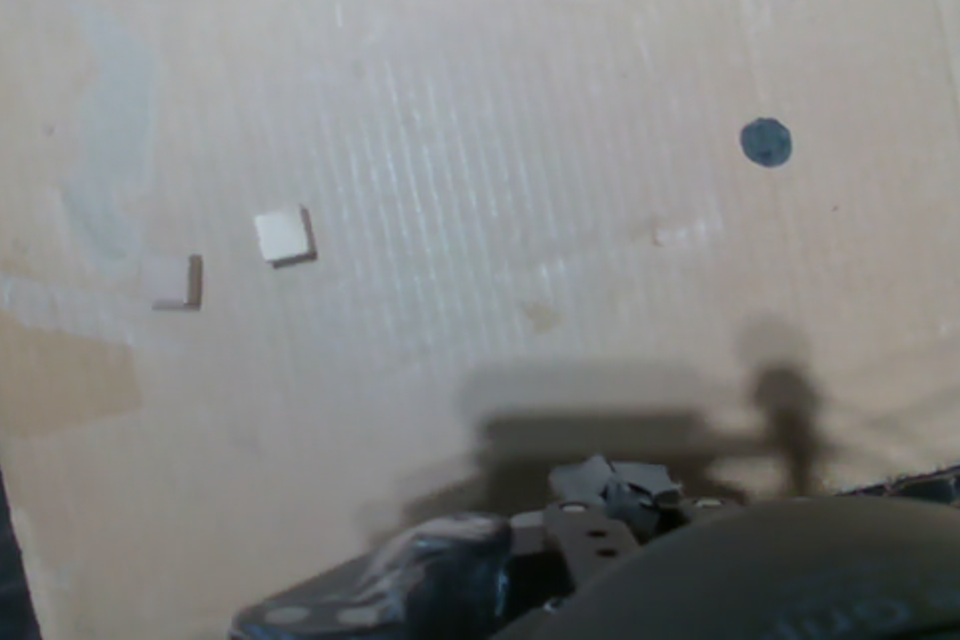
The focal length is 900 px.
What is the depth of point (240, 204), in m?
0.354
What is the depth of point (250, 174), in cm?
35.5
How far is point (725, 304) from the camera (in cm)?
36.4
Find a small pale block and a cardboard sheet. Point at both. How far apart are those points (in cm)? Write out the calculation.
Small pale block: at (286, 240), depth ≈ 35.3 cm
Cardboard sheet: at (481, 84), depth ≈ 36.4 cm
Gap across the image ≈ 10.0 cm
Depth gap = 36.4 − 35.3 = 1.1 cm
Straight-line distance = √(gap across the image² + depth gap²) = √(10.0² + 1.1²) = 10.1 cm
